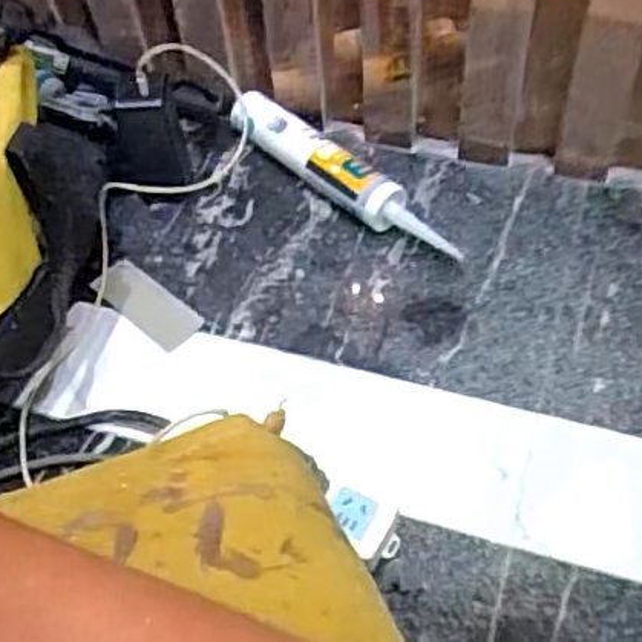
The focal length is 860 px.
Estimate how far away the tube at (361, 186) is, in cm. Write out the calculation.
Edge pixels: (233, 106), (463, 258)
Real span ~ 28.0 cm
Apparent span = sqrt((463 - 233)**2 + (258 - 106)**2) = 276 px
Distance from the camera = focal length * real span / apparent span = 860 * 28.0 / 276 = 87.2 cm
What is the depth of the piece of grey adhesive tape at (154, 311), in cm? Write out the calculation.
Edge pixels: (108, 270), (190, 338)
Real span ~ 10.1 cm
Apparent span = sqrt((190 - 108)**2 + (338 - 270)**2) = 107 px
Distance from the camera = focal length * real span / apparent span = 860 * 10.1 / 107 = 81.2 cm
